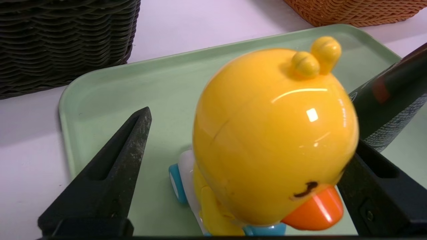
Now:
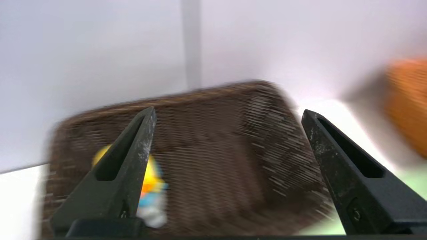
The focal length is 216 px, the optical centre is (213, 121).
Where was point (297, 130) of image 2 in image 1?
out of view
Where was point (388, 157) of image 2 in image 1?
[281, 28]
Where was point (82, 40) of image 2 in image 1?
out of view
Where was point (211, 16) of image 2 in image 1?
out of view
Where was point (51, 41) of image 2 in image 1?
out of view
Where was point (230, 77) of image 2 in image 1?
out of view
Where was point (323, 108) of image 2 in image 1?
out of view
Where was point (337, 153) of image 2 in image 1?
on the gripper
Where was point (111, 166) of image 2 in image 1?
on the gripper
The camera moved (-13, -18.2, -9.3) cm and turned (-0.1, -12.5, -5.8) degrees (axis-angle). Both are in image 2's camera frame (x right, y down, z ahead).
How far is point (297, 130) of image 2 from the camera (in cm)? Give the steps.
Same point in image 1: out of view, so can't triangulate
Depth by eye ≈ 27.2 cm
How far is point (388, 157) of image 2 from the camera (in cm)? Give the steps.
Same point in image 1: (281, 28)
Lens distortion: small
Without the rotation = (281, 28) rotated by (0.1, 12.5, 5.8) degrees = (348, 28)
Parallax in y = 28 - 157 = -129 px
Pixels from centre = 28 - 121 = -93 px
Depth = (focal length × move down - pixels from centre × move ahead) / parallax = (216 × (-18.2) - (-93) × (-9.3)) / (-129) = (-3931.2 - 864.9) / (-129) = -4796.1 / (-129) = 37.2 cm
